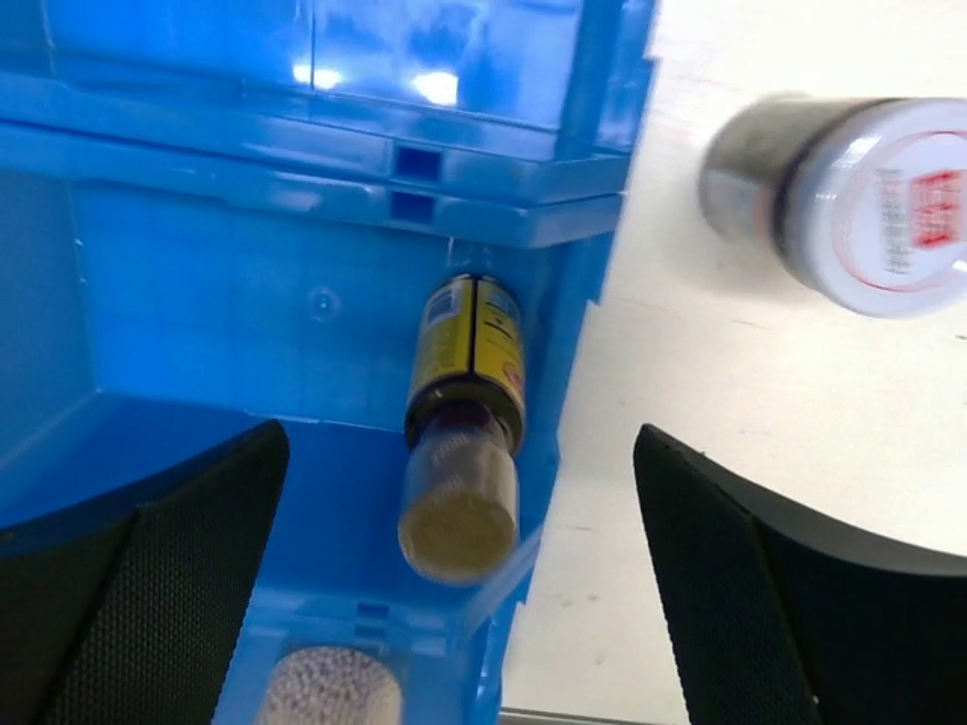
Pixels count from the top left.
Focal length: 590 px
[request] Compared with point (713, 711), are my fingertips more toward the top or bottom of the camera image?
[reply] top
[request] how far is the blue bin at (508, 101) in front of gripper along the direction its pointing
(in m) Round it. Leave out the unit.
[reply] 0.15
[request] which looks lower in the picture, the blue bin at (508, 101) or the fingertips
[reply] the fingertips
